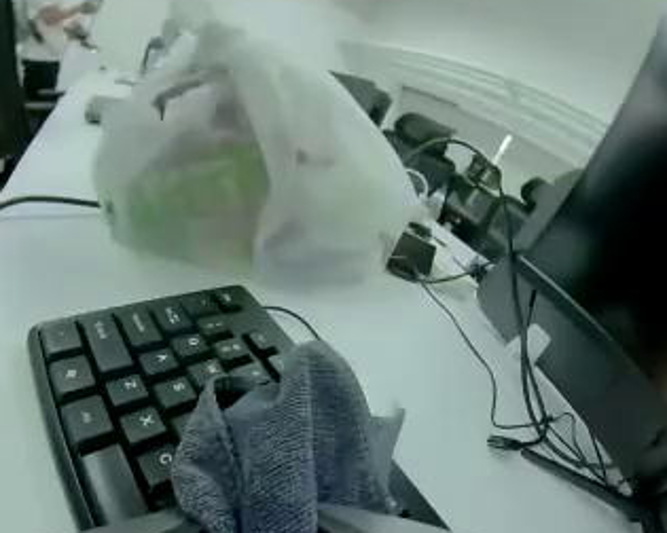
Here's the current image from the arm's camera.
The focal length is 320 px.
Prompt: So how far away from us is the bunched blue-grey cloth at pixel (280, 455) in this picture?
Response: Approximately 8 centimeters.

